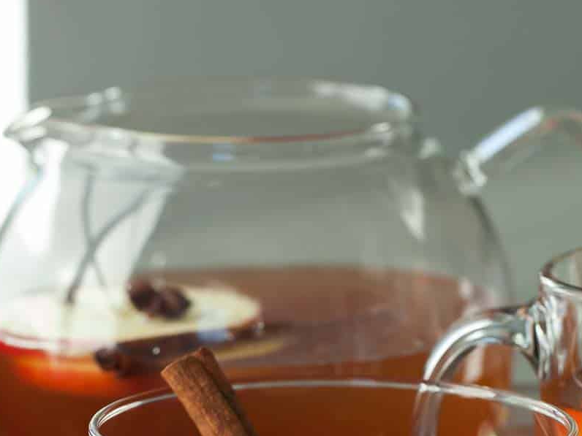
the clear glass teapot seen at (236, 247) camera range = 69.5 centimeters
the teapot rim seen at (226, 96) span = 12.4 centimeters
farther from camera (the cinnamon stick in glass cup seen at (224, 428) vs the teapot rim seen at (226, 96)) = the teapot rim
